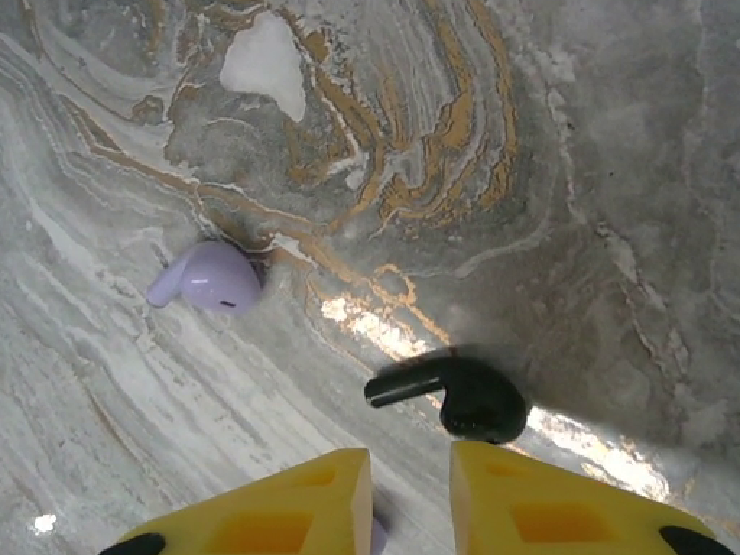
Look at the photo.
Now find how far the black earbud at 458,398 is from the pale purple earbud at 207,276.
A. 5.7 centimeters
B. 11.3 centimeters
A
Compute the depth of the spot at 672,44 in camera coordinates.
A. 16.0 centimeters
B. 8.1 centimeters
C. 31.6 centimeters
B
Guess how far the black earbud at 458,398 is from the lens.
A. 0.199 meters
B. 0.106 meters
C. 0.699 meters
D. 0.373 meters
B
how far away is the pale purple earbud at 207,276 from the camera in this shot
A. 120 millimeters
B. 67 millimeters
A
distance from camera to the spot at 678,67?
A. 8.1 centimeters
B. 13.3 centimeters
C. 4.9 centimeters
A
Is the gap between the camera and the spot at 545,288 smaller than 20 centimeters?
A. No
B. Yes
B
